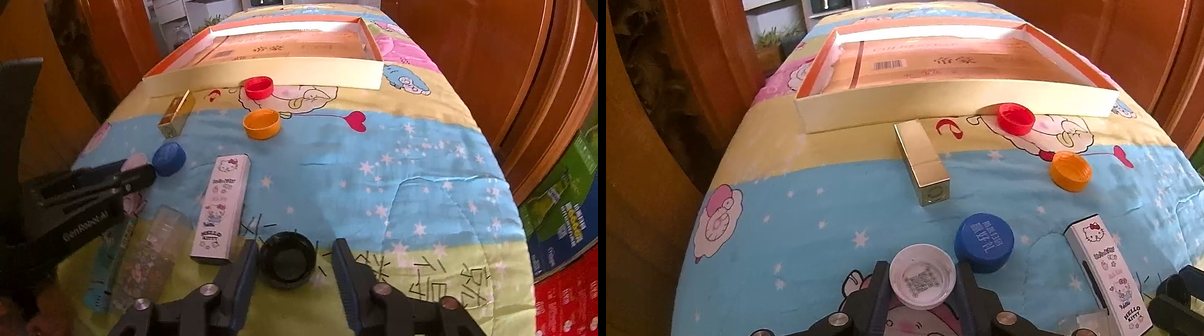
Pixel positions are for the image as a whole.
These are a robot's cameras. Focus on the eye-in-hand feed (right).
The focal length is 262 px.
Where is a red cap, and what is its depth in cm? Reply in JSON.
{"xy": [1015, 117], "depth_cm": 19.8}
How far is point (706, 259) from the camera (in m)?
0.124
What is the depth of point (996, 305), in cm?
8.5
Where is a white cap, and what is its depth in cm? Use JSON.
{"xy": [922, 281], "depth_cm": 11.5}
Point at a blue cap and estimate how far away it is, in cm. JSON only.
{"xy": [984, 236], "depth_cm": 12.4}
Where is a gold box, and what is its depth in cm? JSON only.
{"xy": [923, 170], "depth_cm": 14.7}
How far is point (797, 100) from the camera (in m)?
0.168
